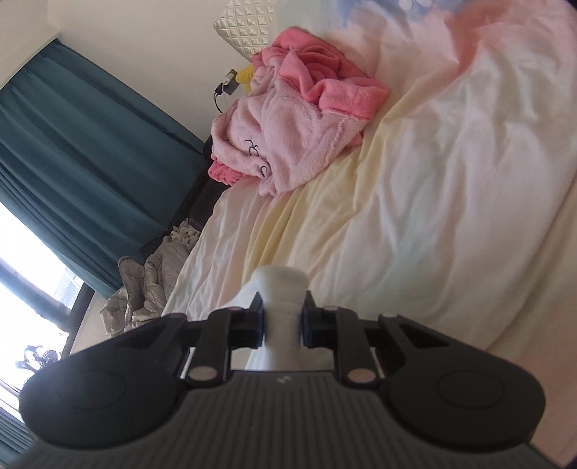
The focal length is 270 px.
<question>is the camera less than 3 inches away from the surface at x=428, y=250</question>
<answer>no</answer>
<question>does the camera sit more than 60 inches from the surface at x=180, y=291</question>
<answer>no</answer>
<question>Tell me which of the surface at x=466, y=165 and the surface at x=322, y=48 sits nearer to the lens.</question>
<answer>The surface at x=466, y=165, by the look of it.</answer>
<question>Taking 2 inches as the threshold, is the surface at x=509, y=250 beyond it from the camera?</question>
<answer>yes</answer>
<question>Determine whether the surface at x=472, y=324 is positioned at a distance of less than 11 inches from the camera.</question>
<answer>yes</answer>
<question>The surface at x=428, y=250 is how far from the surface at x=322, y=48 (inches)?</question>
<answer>The distance is about 15.9 inches.</answer>
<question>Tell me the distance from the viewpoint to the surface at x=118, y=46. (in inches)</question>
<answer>45.5 inches, roughly.</answer>
